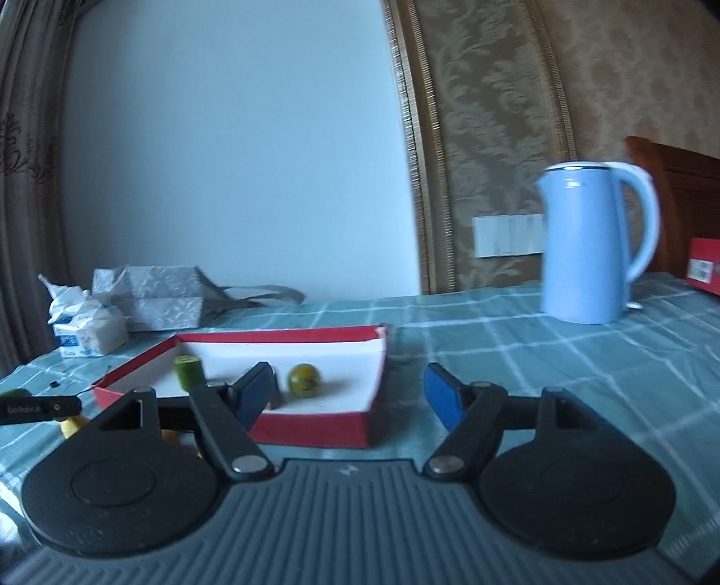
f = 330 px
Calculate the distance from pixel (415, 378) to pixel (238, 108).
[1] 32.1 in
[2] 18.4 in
[1] 32.1 in

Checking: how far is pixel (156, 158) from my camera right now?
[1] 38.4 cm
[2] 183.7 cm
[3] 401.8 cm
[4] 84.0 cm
[4] 84.0 cm

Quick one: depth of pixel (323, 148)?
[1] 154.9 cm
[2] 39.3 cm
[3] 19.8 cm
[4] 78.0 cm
[4] 78.0 cm

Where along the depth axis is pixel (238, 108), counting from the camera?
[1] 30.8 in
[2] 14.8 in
[1] 30.8 in

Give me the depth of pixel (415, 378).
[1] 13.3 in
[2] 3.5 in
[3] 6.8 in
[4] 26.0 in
[1] 13.3 in

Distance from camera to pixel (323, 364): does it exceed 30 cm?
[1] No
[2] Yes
[2] Yes

